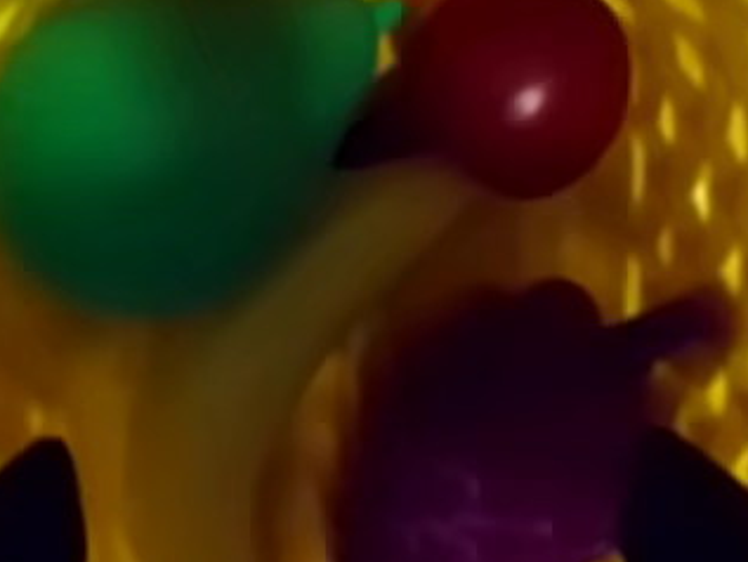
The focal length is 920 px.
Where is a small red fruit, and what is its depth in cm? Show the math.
Location: (527, 74)
Edges: (404, 34), (624, 119)
Size in pixels = √((624 − 404)² + (119 − 34)²) = 236 px
True size ≈ 4.8 cm
Distance = focal length × true size / size in pixels = 920 × 4.8 / 236 = 18.7 cm
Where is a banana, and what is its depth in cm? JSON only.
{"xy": [277, 350], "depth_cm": 19.0}
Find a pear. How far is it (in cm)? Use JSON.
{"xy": [163, 126], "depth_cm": 14.4}
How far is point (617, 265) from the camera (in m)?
0.22
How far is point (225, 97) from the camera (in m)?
0.15
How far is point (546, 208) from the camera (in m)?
0.21
